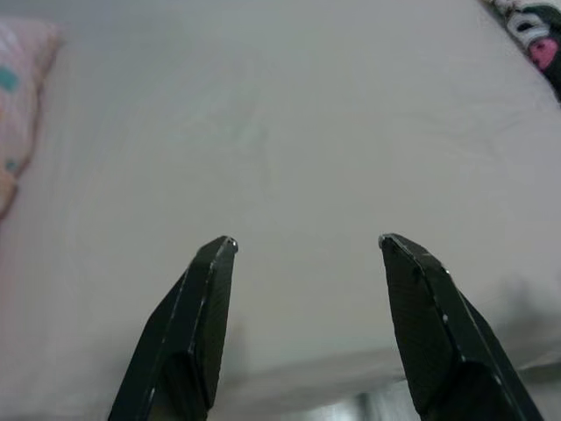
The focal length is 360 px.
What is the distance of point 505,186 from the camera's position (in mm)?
401

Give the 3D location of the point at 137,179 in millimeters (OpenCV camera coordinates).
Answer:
(-176, -40, 434)

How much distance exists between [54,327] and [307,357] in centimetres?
23.9

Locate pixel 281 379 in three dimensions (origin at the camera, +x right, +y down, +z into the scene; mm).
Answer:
(-1, 152, 329)

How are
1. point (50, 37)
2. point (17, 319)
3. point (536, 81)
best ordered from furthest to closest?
1. point (50, 37)
2. point (536, 81)
3. point (17, 319)

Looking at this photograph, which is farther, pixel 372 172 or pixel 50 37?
pixel 50 37

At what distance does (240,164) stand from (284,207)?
0.271 ft

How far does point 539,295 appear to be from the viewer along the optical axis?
345mm

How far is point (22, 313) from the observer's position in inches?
13.69

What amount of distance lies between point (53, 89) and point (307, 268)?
1.521ft

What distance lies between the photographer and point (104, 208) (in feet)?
1.359

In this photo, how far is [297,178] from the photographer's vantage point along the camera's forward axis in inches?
16.49

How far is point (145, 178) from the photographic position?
1.424 ft

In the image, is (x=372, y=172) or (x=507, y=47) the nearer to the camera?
(x=372, y=172)

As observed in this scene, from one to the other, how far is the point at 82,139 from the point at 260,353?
36.1 cm

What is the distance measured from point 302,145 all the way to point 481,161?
211 millimetres

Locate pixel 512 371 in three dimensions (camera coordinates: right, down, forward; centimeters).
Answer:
(4.1, 2.8, 6.4)

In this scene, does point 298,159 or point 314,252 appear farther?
point 298,159

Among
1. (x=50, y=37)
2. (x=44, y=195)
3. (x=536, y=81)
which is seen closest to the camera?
(x=44, y=195)

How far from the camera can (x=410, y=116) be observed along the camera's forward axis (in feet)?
1.521

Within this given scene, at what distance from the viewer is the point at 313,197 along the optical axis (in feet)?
1.323

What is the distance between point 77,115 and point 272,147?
0.280 metres

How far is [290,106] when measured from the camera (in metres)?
0.482
